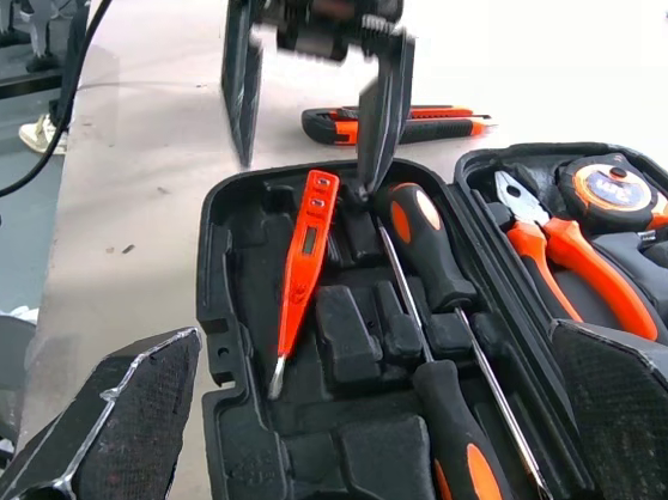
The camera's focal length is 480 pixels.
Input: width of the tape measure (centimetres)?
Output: 5.2
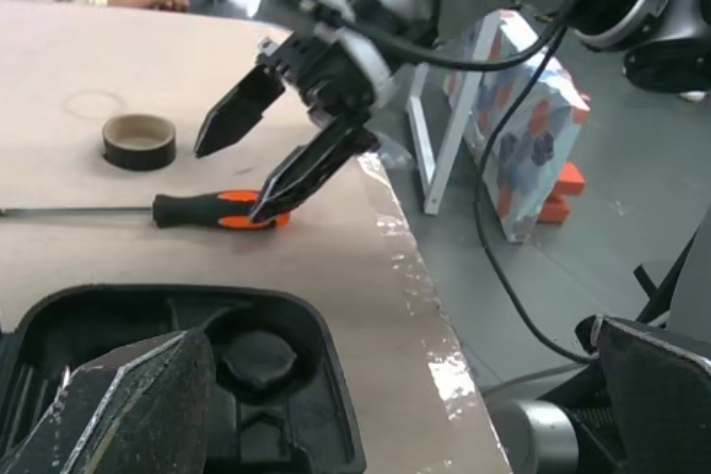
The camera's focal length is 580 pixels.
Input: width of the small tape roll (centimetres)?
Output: 4.4
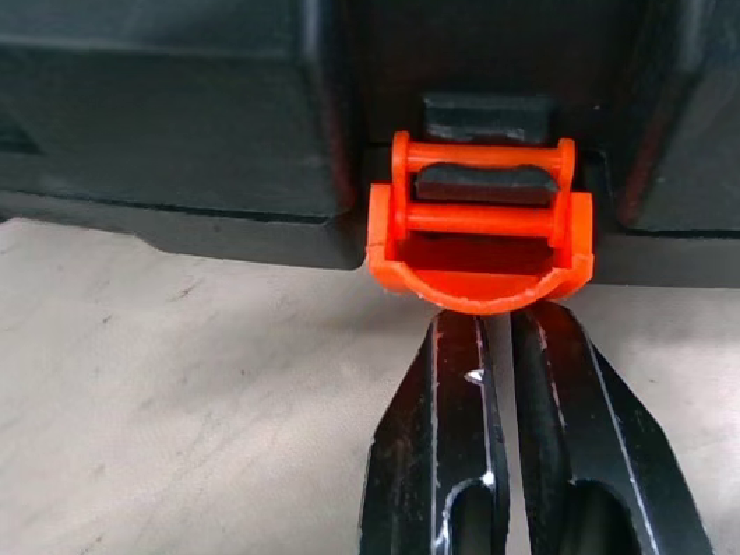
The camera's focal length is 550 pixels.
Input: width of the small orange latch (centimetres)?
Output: 2.8
